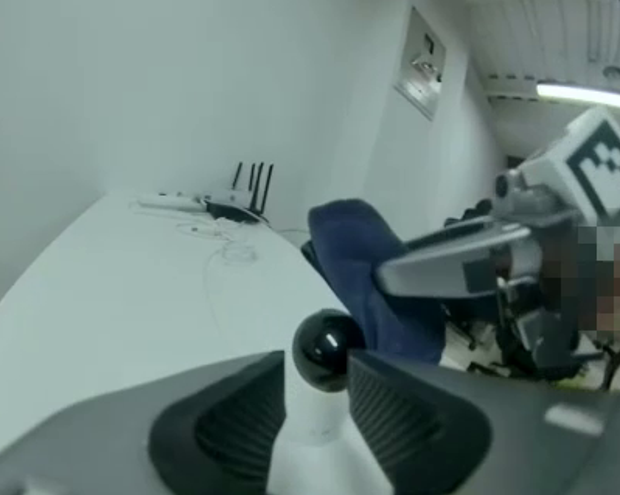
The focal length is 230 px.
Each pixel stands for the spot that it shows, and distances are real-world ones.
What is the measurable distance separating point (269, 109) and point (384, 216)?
2.801 ft

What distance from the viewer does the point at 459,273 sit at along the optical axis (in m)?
0.118

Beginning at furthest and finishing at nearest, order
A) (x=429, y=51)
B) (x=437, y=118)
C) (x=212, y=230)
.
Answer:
(x=437, y=118) → (x=429, y=51) → (x=212, y=230)

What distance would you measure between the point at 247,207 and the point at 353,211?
67.9 cm

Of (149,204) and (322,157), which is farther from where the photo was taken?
(322,157)

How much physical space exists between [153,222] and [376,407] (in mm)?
677

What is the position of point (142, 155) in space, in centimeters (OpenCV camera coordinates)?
(-63.7, -34.4, 73.6)

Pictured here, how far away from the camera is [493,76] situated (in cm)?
186.5

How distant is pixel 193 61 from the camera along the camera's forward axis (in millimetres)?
694

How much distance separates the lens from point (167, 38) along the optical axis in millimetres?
599

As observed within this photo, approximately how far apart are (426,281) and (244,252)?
1.571 feet

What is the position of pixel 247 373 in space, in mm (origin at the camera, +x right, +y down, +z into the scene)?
(-25, 51, 87)

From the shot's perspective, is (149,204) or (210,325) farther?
(149,204)

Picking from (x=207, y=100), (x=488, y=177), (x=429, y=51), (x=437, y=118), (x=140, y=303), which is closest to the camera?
(x=140, y=303)

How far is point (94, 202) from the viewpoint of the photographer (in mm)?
686

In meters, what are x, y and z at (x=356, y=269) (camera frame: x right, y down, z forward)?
(0.031, 0.015, 0.154)

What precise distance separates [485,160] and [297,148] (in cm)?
267.8

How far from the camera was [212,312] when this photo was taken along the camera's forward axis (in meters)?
0.312

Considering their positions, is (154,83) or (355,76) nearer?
(154,83)

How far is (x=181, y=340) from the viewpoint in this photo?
0.243 m

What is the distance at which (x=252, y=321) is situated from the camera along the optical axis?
0.319 m

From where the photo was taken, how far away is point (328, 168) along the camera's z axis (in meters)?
1.199

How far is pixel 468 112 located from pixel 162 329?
280.5 cm
